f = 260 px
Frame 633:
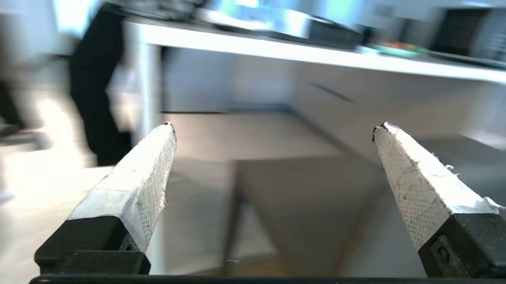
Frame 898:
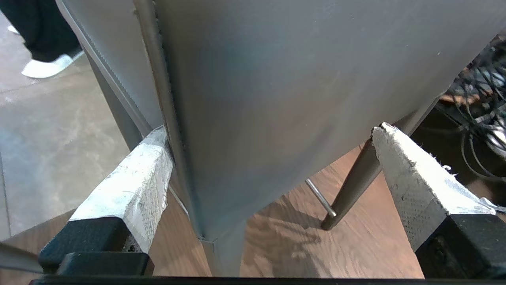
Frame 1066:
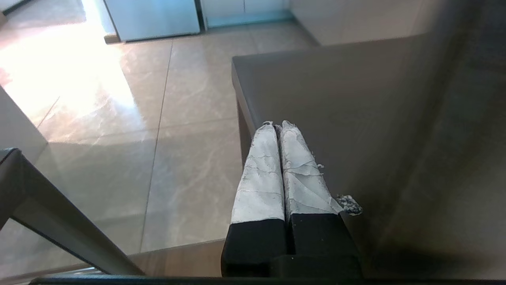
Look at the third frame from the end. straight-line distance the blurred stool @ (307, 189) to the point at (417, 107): 1270 mm.
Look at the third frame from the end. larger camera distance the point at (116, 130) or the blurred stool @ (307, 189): The point at (116, 130).
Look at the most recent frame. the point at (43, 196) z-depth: 335 mm.
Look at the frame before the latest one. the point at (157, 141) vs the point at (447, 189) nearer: The point at (447, 189).
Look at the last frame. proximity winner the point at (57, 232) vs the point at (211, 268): The point at (57, 232).
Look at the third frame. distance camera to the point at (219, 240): 807 mm.
